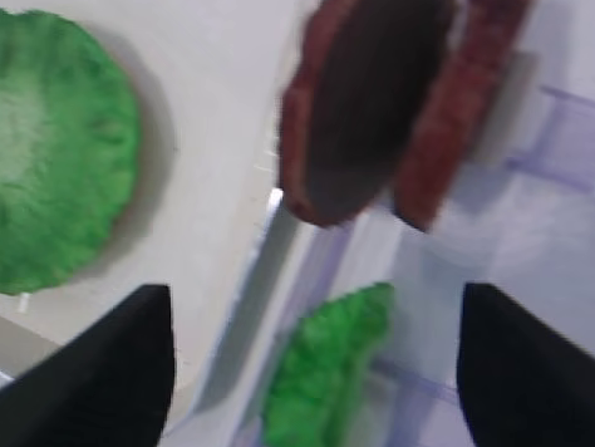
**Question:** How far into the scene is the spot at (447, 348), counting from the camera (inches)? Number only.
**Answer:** 9.9

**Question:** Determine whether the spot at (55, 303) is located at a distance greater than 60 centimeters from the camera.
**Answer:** No

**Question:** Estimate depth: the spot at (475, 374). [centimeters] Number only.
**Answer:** 11.1

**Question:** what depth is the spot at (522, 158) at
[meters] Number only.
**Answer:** 0.235

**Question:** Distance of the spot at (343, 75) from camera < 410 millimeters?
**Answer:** Yes

